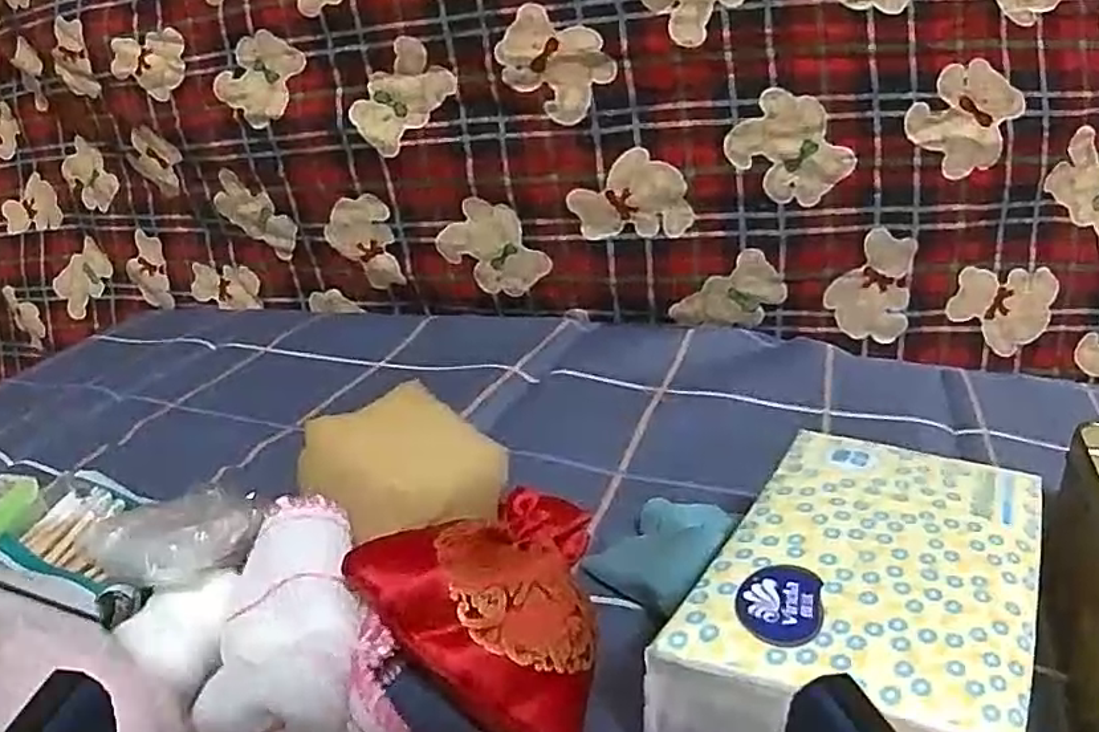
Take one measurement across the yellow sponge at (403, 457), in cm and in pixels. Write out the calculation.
Physical size: about 7.7 cm
Edge pixels: (295, 479), (493, 440)
Size in pixels = sqrt((493 - 295)^2 + (479 - 440)^2) = 202 px
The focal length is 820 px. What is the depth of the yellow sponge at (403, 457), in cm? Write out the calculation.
Depth = focal length * physical size / size in pixels = 820 * 7.7 / 202 = 31.3 cm
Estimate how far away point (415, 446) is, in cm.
30.0
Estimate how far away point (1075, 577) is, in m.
0.218
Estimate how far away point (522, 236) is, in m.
0.510
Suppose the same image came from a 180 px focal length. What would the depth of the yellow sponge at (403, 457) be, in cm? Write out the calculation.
Depth = focal length * physical size / size in pixels = 180 * 7.7 / 202 = 6.9 cm
